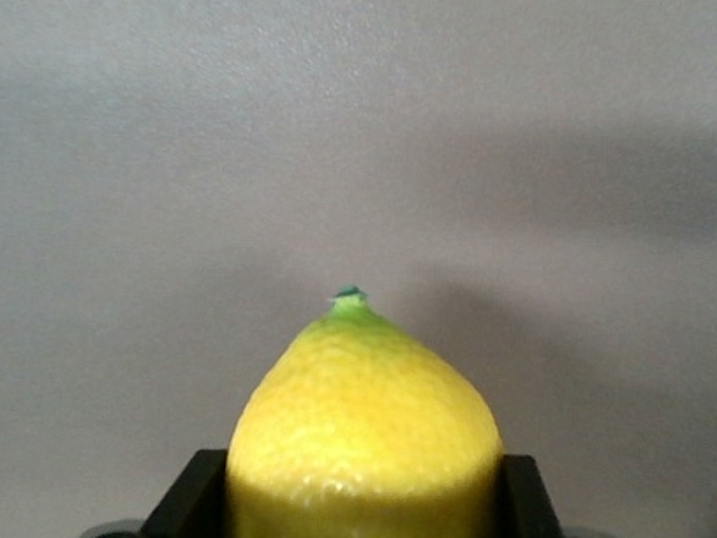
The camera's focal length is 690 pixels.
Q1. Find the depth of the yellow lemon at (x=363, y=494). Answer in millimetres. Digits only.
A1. 138

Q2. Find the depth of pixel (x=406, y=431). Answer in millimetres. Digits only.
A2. 145

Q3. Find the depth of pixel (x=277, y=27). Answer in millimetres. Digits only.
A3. 202

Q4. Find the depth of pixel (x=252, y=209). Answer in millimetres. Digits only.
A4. 216

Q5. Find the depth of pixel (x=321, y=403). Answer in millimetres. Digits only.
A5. 148

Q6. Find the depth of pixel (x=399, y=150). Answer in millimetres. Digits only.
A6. 204

